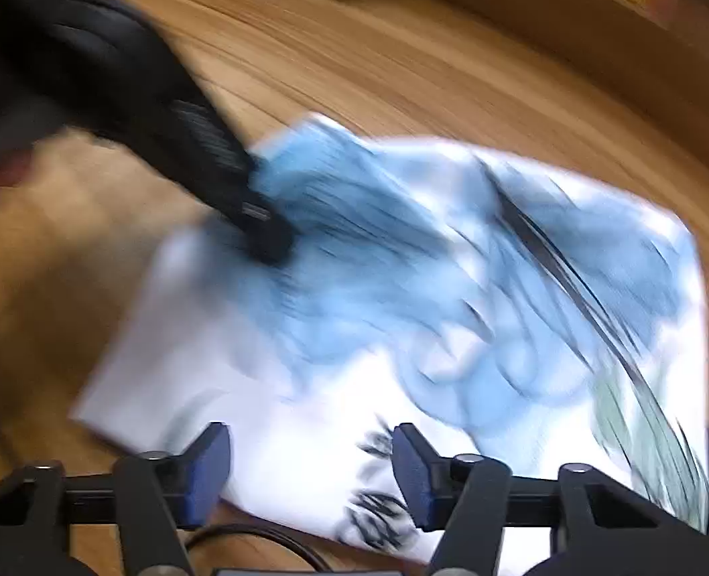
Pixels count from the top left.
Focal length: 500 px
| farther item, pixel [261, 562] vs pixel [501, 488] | pixel [261, 562] |
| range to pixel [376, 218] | 8.9 inches |
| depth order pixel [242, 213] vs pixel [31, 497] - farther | pixel [242, 213] |
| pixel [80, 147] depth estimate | 10.9 inches |
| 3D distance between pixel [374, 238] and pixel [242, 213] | 2.6 inches |
